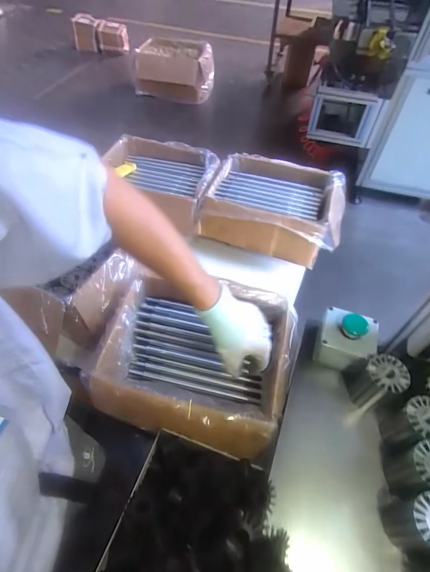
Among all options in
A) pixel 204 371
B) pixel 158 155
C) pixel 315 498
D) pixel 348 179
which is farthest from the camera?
pixel 348 179

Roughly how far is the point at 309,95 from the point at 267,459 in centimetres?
266.5

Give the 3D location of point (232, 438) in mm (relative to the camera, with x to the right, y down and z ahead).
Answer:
(25, 215, 471)

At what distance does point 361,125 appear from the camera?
1884 mm

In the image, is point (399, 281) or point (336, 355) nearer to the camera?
point (336, 355)

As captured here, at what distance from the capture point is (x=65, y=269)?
0.319 meters

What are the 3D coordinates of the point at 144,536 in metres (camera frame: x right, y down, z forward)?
(-0.085, 0.303, 0.405)

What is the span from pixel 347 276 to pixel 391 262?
0.226 meters

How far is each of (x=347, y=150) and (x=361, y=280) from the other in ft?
3.025

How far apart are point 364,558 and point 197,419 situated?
0.252 m

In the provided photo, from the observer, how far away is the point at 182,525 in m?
0.399

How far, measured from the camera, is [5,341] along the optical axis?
310 millimetres

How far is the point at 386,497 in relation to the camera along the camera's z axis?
0.425 metres

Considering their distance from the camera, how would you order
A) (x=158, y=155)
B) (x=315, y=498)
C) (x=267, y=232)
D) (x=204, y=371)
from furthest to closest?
(x=158, y=155)
(x=267, y=232)
(x=204, y=371)
(x=315, y=498)

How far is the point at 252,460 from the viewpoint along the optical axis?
1.540 feet

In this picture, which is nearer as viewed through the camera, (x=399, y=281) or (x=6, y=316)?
(x=6, y=316)

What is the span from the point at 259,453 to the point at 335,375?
17.0cm

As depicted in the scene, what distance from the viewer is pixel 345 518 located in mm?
415

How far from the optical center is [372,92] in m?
1.783

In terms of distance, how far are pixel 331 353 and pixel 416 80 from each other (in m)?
1.803

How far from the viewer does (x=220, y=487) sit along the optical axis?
426 millimetres

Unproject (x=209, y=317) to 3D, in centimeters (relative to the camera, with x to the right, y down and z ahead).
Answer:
(-0.7, 4.0, 41.9)

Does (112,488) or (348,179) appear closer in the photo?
(112,488)
